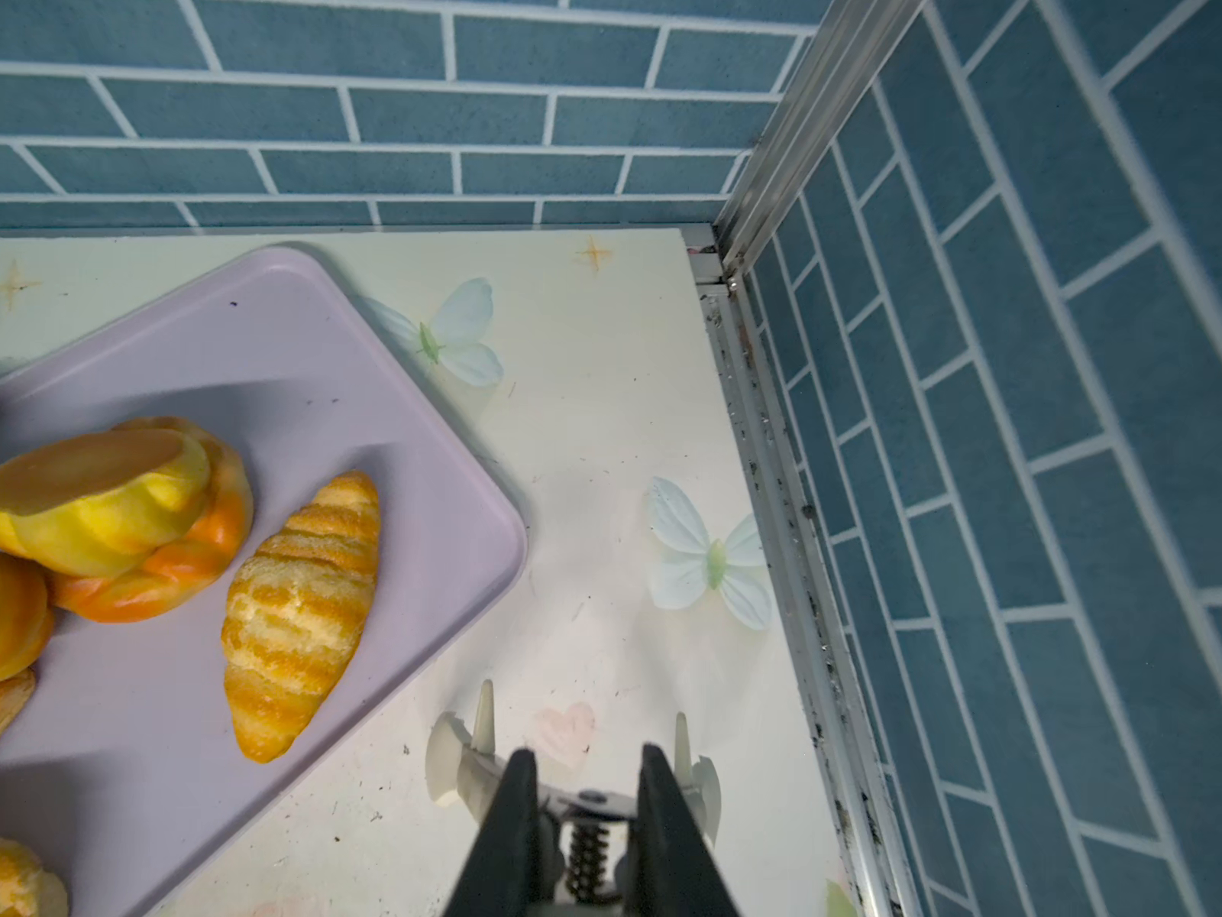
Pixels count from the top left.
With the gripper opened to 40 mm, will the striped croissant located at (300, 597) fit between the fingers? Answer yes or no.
no
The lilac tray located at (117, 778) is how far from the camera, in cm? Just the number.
25.7
